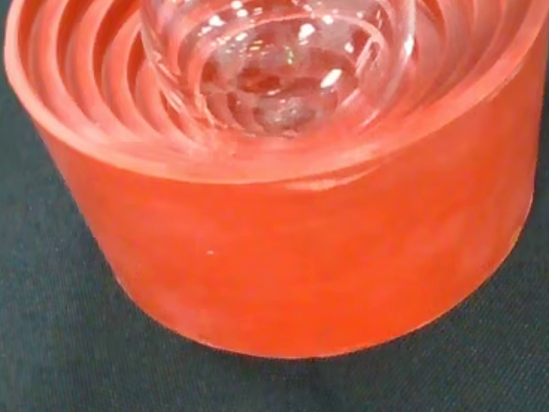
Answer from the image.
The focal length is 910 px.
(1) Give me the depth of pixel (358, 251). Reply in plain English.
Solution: The depth of pixel (358, 251) is 14.4 centimeters.
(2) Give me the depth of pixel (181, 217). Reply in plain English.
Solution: The depth of pixel (181, 217) is 13.9 centimeters.
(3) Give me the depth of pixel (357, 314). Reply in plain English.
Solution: The depth of pixel (357, 314) is 15.7 centimeters.
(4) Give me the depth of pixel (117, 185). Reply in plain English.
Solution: The depth of pixel (117, 185) is 14.0 centimeters.
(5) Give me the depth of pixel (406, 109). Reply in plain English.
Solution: The depth of pixel (406, 109) is 15.8 centimeters.
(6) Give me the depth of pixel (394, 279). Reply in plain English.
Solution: The depth of pixel (394, 279) is 15.3 centimeters.
